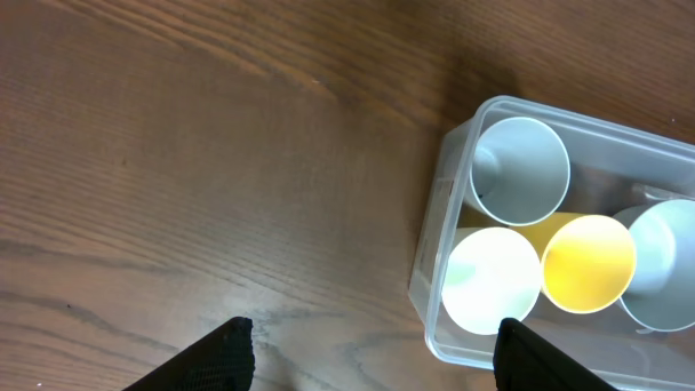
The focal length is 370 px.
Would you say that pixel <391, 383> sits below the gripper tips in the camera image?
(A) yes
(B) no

A

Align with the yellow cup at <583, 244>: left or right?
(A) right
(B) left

A

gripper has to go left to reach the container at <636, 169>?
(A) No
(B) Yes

A

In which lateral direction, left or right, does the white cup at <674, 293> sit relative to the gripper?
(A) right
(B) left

A

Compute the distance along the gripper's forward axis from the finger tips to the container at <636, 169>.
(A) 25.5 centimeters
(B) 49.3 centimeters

A

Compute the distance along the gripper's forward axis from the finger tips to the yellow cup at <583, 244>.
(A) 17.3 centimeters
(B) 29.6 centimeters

A

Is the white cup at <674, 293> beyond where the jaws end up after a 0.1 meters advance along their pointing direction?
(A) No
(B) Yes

B

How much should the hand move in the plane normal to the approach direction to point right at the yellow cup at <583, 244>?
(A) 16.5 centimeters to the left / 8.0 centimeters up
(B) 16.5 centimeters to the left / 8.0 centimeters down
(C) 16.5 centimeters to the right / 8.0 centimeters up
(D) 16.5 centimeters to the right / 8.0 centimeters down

D

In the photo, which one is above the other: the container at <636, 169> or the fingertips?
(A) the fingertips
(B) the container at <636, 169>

B

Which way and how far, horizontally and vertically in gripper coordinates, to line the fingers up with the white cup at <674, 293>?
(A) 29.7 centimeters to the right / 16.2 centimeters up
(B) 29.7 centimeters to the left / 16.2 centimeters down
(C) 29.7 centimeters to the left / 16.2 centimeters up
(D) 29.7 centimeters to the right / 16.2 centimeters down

D

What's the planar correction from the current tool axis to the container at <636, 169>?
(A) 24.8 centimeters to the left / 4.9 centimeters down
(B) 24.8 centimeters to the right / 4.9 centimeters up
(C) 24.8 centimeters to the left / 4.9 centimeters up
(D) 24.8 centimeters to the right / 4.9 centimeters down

D

